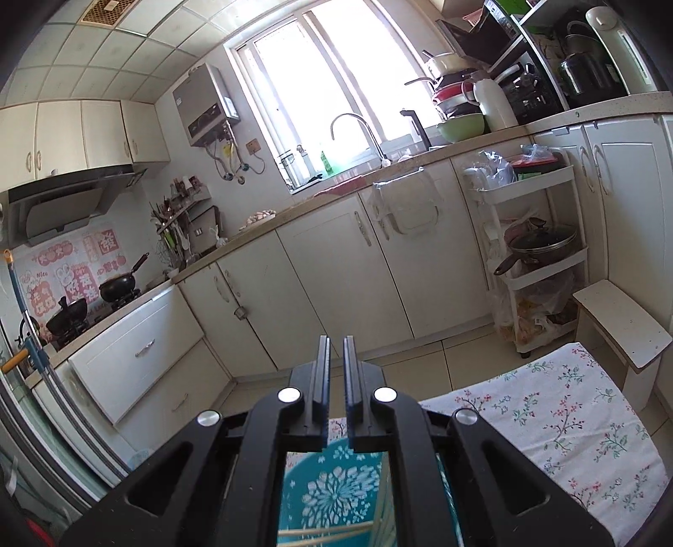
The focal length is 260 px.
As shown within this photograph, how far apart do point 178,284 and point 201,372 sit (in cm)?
50.4

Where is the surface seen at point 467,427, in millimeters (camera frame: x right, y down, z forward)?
(38, 42, 59)

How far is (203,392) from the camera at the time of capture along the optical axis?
1196 mm

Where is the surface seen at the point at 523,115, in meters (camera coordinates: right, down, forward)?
(0.866, -0.771, 0.770)

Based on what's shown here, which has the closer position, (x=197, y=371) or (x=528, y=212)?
(x=528, y=212)

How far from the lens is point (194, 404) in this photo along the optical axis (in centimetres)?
110.5

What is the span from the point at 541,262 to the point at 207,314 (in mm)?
1500

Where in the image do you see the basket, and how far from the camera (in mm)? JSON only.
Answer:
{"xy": [332, 497], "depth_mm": 156}

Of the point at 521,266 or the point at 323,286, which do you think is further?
the point at 323,286

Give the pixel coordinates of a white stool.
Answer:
(618, 320)

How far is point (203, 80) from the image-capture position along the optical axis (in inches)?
44.24

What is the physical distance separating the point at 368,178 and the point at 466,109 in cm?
60.0

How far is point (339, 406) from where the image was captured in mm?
975

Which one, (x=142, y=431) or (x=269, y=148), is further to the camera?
(x=269, y=148)

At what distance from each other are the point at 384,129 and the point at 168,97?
68.46 inches

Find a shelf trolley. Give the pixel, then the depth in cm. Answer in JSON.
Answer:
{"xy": [534, 236], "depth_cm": 65.3}

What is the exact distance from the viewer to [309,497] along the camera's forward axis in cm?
14.6

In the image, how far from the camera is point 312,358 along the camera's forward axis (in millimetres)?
1243

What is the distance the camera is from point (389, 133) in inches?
51.66

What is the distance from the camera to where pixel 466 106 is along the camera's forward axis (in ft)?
2.709
